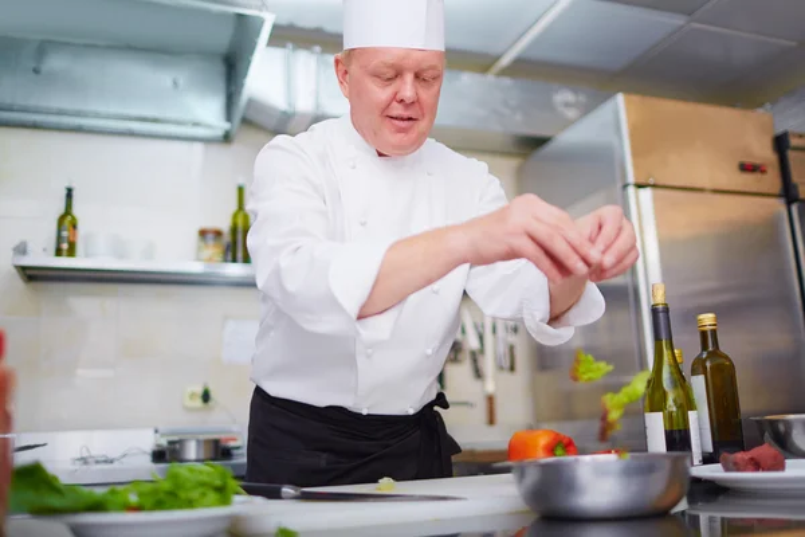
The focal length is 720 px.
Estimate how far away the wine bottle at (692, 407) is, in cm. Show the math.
Edges: (680, 348), (700, 464)
Physical size ≈ 18.9 cm
Apparent size = √((700 − 680)² + (464 − 348)²) = 118 px
Distance from the camera = focal length × physical size ÷ apparent size = 720 × 18.9 ÷ 118 = 115.3 cm
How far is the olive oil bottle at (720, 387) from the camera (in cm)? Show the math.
Edges: (702, 313), (725, 452)
Physical size ≈ 24.4 cm
Apparent size = √((725 − 702)² + (452 − 313)²) = 141 px
Distance from the camera = focal length × physical size ÷ apparent size = 720 × 24.4 ÷ 141 = 124.6 cm
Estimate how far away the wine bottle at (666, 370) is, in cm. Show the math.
Edges: (652, 285), (675, 451)
Physical size ≈ 28.3 cm
Apparent size = √((675 − 652)² + (451 − 285)²) = 168 px
Distance from the camera = focal length × physical size ÷ apparent size = 720 × 28.3 ÷ 168 = 121.3 cm
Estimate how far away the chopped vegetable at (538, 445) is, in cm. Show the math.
Edges: (507, 448), (574, 441)
Physical size ≈ 13.2 cm
Apparent size = √((574 − 507)² + (448 − 441)²) = 67 px
Distance from the camera = focal length × physical size ÷ apparent size = 720 × 13.2 ÷ 67 = 141.9 cm
